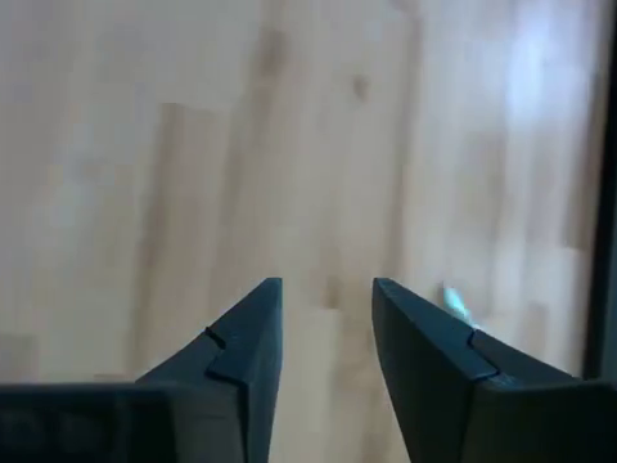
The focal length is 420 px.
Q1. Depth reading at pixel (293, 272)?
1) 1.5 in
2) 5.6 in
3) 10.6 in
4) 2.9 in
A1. 3) 10.6 in

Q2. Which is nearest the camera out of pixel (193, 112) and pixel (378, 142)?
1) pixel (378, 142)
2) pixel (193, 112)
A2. 2) pixel (193, 112)

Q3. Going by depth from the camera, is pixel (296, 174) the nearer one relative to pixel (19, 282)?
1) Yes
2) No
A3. 2) No

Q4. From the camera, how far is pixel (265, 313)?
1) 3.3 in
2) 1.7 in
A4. 1) 3.3 in

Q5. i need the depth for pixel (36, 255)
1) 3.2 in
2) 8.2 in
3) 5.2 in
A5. 2) 8.2 in

